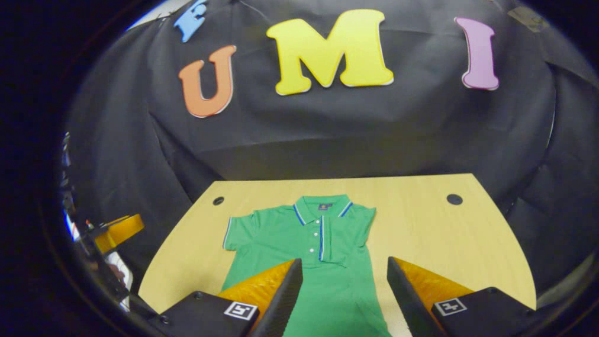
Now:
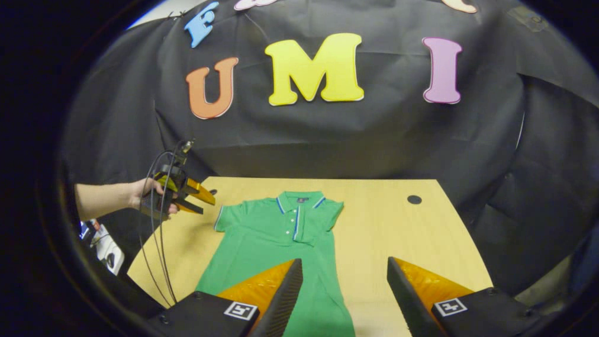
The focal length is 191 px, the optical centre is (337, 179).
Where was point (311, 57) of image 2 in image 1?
[324, 36]
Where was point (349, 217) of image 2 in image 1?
[382, 225]
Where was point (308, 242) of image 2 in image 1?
[339, 262]
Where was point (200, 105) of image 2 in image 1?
[196, 103]
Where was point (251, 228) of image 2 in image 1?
[267, 245]
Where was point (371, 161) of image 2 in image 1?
[403, 156]
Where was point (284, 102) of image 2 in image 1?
[295, 90]
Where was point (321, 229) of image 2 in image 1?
[352, 244]
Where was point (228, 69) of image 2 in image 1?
[225, 59]
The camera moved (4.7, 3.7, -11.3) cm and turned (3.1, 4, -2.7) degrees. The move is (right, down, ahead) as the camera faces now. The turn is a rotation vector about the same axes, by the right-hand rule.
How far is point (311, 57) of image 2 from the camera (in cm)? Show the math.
Same point in image 1: (324, 36)
Lens distortion: too large to triangulate
Estimated depth ~ 52.4 cm
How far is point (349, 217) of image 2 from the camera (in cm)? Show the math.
Same point in image 1: (382, 225)
Lens distortion: too large to triangulate
Estimated depth ~ 57.6 cm
